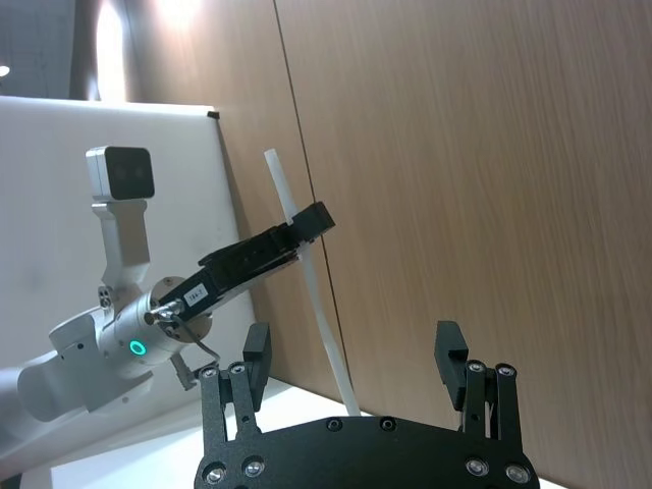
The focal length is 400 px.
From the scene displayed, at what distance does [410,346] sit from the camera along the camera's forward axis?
58.3 cm

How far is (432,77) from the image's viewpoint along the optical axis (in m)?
0.470

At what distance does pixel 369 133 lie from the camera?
1.875 ft

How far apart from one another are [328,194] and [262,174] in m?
0.227

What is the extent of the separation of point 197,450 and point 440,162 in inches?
23.77

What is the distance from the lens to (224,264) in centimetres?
24.1

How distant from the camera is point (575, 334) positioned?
39.0 cm

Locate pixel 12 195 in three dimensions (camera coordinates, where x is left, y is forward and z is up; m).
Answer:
(0.570, 0.716, 0.090)

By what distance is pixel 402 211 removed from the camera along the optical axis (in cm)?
54.5

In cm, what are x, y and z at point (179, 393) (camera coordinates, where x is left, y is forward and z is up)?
(32.4, 87.1, -32.7)

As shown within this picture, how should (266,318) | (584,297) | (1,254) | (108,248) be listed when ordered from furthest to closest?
1. (266,318)
2. (1,254)
3. (584,297)
4. (108,248)

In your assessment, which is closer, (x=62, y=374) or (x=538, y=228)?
(x=62, y=374)

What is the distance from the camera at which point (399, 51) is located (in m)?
0.501

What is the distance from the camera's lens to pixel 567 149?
0.365m

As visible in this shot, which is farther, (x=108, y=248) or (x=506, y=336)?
(x=506, y=336)

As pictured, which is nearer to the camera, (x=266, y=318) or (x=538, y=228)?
(x=538, y=228)

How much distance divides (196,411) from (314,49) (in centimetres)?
72.6

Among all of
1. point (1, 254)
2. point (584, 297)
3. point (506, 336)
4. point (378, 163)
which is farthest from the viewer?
point (1, 254)

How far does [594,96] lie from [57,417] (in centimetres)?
53.8

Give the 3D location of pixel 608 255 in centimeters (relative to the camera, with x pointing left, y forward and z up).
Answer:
(-25.1, 35.5, -0.9)

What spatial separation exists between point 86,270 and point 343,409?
1.834ft

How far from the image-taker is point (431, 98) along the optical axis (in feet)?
1.563

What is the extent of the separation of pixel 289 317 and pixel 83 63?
2532mm
